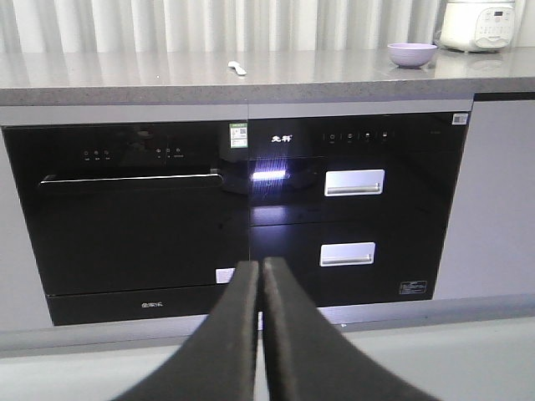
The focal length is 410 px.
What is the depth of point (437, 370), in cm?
125.2
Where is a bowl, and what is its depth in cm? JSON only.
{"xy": [407, 54], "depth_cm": 113.0}
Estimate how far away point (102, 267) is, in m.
1.15
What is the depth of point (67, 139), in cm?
99.7
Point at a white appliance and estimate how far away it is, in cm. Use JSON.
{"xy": [478, 25], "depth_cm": 139.2}
